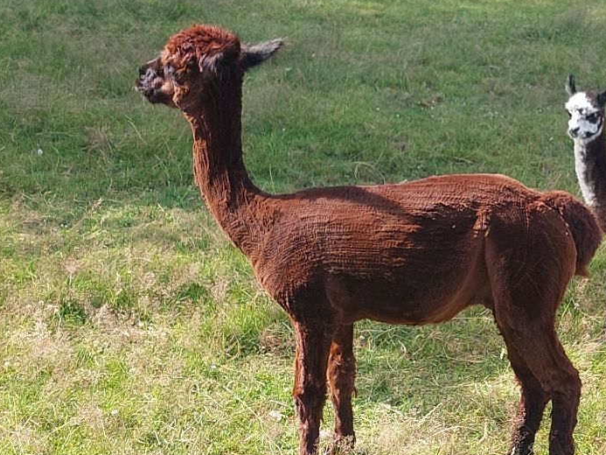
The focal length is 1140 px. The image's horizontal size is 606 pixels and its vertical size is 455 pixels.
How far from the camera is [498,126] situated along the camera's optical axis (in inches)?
354

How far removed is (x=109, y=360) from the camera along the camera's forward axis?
5.46 meters

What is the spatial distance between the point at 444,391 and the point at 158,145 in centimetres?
381

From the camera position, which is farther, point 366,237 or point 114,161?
point 114,161

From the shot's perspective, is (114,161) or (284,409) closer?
(284,409)

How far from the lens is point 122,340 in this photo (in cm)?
568

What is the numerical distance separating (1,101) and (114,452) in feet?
17.0

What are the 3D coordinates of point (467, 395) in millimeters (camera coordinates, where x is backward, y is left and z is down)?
(-5262, -759, 770)

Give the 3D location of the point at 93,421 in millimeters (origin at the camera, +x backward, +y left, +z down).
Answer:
(-4822, 851, 787)

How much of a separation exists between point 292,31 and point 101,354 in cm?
677

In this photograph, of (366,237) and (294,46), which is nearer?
(366,237)

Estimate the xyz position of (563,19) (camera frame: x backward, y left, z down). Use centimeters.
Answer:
(-1234, -288, -230)

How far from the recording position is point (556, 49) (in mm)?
11200

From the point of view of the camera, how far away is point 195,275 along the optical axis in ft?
20.8

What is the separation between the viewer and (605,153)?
226 inches

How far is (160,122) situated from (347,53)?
270 centimetres

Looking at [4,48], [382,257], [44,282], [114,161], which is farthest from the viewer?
[4,48]

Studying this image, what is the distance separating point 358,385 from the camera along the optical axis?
5.38 m

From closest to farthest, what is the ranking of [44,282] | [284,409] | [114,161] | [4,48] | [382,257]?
[382,257] → [284,409] → [44,282] → [114,161] → [4,48]

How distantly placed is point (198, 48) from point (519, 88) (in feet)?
21.0

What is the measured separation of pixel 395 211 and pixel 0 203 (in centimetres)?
411

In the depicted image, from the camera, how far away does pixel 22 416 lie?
16.2ft

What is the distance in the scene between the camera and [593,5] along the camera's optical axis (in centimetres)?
1322
